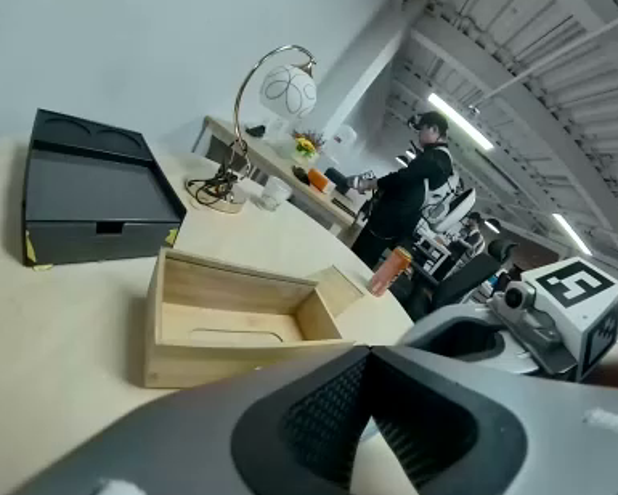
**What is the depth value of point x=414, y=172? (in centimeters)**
I'd say 141 cm.

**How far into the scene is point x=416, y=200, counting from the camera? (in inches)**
Approximately 58 in.

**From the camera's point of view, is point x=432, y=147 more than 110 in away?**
no

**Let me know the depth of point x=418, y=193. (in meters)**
1.44 m.

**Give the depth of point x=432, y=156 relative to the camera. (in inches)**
Roughly 54 in.

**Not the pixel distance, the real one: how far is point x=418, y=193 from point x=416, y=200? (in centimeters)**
4 cm or so.

